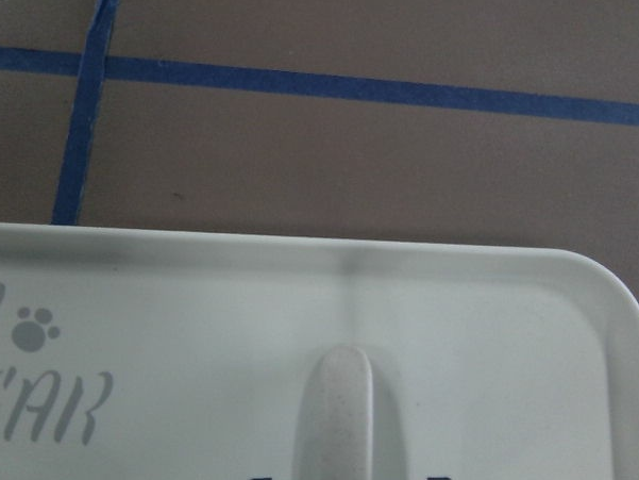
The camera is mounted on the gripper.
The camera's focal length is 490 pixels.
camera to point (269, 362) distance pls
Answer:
The depth is 6.9 in.
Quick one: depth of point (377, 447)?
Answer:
Around 6.7 in.
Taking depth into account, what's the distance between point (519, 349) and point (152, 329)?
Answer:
About 5.2 in.
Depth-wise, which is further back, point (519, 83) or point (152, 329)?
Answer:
That would be point (519, 83).
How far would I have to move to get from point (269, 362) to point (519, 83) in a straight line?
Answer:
About 5.9 in, straight-line.
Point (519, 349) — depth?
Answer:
Around 7.1 in.
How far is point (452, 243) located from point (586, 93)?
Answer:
The distance is about 3.4 in.
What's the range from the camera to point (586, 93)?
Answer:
Point (586, 93) sits about 8.0 in away.
